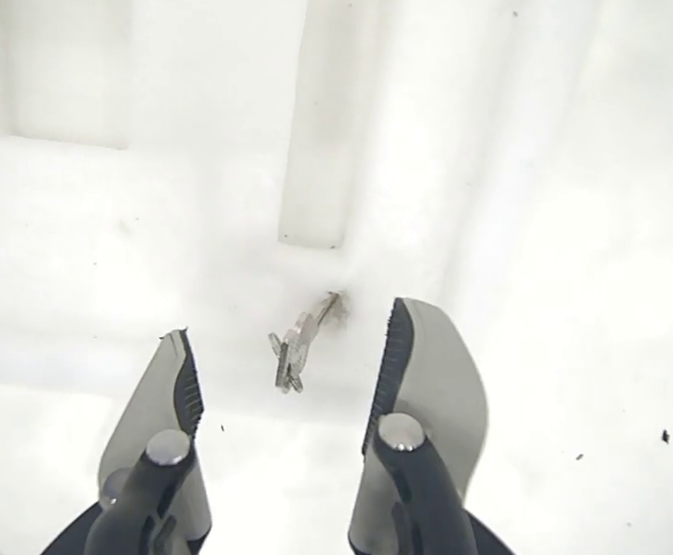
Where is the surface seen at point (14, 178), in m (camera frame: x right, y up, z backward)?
(-0.099, 0.031, -0.131)

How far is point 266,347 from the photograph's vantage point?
15.4cm

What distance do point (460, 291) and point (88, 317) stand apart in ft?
0.414

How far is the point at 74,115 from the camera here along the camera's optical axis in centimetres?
12.9

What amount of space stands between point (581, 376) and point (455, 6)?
0.162 metres

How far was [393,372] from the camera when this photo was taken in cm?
10.1

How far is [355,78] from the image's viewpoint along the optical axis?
13.3cm

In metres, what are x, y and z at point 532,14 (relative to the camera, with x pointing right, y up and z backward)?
(0.052, 0.070, -0.128)

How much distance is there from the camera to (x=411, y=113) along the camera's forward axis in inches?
5.34

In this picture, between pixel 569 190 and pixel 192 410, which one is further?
pixel 569 190

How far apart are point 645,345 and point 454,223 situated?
5.05 inches

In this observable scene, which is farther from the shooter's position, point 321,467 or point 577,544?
point 577,544

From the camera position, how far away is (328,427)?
20.4 cm

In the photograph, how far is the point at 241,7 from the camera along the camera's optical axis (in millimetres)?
125

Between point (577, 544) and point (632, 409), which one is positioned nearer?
point (632, 409)

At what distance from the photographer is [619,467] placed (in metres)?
0.224

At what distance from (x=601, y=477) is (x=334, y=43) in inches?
9.31
